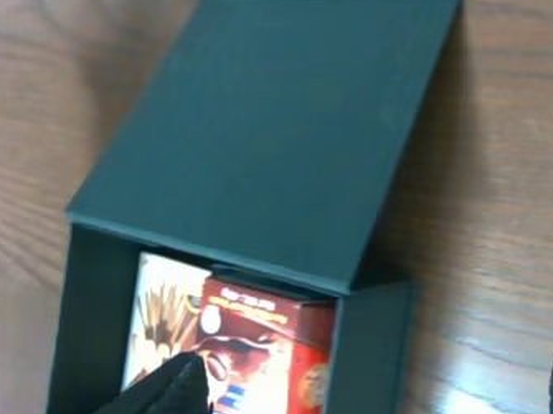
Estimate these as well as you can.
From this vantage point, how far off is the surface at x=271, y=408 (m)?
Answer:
around 0.253 m
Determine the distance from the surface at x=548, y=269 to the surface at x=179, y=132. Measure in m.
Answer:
around 0.227 m
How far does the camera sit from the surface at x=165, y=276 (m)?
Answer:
around 0.376 m
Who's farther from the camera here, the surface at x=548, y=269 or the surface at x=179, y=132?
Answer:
the surface at x=179, y=132
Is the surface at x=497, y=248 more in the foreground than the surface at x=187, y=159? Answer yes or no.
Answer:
yes
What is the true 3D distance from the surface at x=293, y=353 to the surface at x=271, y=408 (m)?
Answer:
around 0.028 m
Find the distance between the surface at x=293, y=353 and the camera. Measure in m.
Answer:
around 0.249 m
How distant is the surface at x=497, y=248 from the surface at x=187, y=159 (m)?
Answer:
around 0.183 m
